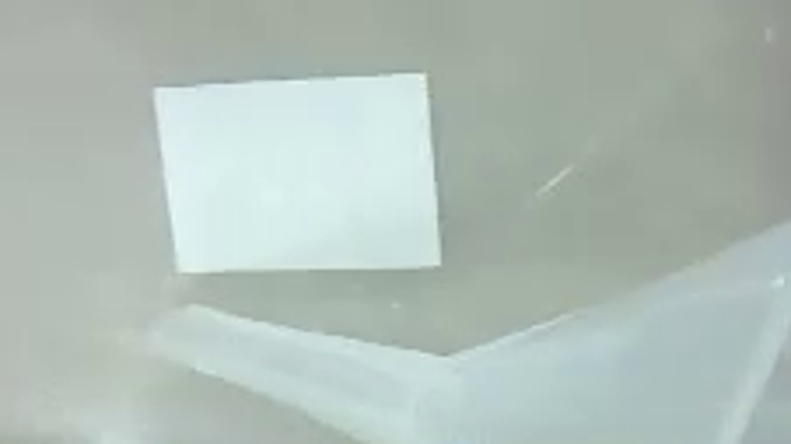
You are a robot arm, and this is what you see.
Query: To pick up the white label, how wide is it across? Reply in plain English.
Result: 3.4 centimeters, roughly.
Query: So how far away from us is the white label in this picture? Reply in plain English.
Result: The white label sits about 22.8 centimeters away.
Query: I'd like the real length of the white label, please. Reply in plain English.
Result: Roughly 5.0 centimeters at its longest.
